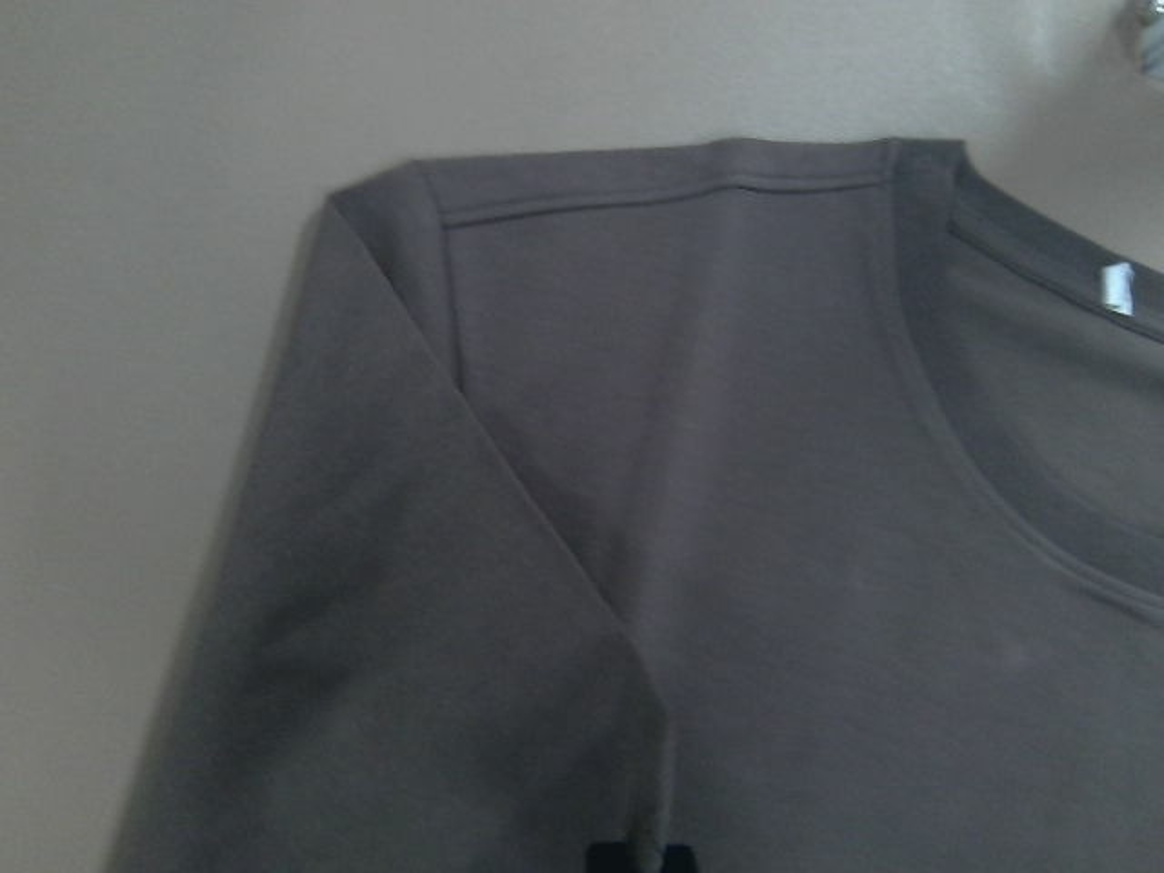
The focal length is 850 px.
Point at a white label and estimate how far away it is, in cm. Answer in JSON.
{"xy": [1117, 277], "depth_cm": 25.8}
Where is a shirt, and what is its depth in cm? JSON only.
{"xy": [701, 501], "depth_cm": 21.3}
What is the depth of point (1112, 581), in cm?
23.8
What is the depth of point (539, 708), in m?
0.19
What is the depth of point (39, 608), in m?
0.17
